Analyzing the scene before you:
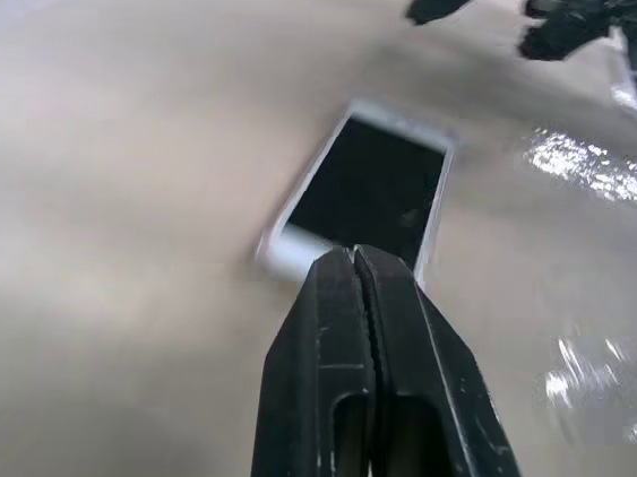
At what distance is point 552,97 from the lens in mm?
278

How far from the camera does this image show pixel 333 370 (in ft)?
0.194

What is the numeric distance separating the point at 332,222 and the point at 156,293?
6.7 cm

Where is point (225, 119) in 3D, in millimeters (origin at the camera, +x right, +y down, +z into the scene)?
(-39, -50, 186)

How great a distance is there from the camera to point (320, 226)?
0.527ft

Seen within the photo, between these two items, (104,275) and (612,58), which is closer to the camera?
(104,275)

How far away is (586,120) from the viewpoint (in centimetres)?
27.1

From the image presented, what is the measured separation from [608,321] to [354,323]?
13.9 centimetres

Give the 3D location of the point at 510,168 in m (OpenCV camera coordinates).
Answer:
(0.092, -0.033, 0.214)

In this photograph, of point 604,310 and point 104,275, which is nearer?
point 104,275

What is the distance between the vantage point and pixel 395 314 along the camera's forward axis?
0.221 ft

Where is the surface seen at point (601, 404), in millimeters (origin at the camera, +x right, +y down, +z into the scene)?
(88, 52, 136)

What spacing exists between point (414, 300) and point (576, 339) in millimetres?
113

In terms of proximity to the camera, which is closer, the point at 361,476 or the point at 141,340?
the point at 361,476

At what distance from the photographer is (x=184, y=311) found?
4.92 inches

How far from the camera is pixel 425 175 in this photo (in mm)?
194

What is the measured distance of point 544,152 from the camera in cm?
23.4

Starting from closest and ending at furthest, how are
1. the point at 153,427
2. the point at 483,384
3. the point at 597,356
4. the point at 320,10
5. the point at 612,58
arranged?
the point at 483,384, the point at 153,427, the point at 597,356, the point at 320,10, the point at 612,58

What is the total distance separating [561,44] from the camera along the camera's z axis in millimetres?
264

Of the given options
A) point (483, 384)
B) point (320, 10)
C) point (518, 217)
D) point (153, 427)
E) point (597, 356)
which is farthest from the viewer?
point (320, 10)

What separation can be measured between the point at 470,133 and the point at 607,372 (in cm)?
12.7

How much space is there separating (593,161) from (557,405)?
0.162 metres
